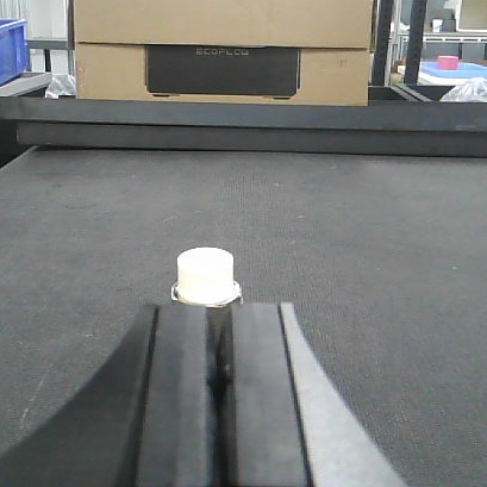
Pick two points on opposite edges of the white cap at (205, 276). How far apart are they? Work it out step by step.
Real size ≈ 3.4 cm
Edges: (176, 273), (235, 279)
Size in pixels = sqrt((235 - 176)^2 + (279 - 273)^2) = 59 px
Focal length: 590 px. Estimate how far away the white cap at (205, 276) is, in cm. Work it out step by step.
Distance from the camera = focal length * real size / size in pixels = 590 * 3.4 / 59 = 34.0 cm
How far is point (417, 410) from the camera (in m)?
0.34
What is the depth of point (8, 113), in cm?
90.6
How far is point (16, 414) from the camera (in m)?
0.34
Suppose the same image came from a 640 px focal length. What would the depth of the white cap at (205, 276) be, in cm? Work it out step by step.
Distance from the camera = focal length * real size / size in pixels = 640 * 3.4 / 59 = 36.9 cm
